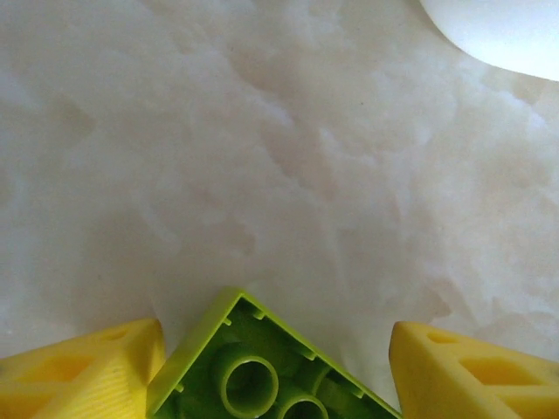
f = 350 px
[request] Say which is more distant from the camera: the surface at column 530, row 218 or the surface at column 232, row 236. Answer in a sentence.
[reply] The surface at column 530, row 218 is the farther one.
[request] Less than 21 centimeters between the lens and the upturned lime green plastic brick near column 253, row 372? Yes or no?
[reply] yes
[request] The surface at column 231, row 86 is how far from the camera? No need to be exact. Tell me briefly.
[reply] 10 centimeters, roughly.
[request] Verify: the surface at column 491, row 402 has smaller depth from the camera than the pale marbled table near column 279, row 175. Yes or no?
[reply] yes
[request] Roughly how far is the pale marbled table near column 279, row 175 from the upturned lime green plastic brick near column 253, row 372 in the actual scene? No need to be exact. Tell me briefly.
[reply] Looks like 6 centimeters.
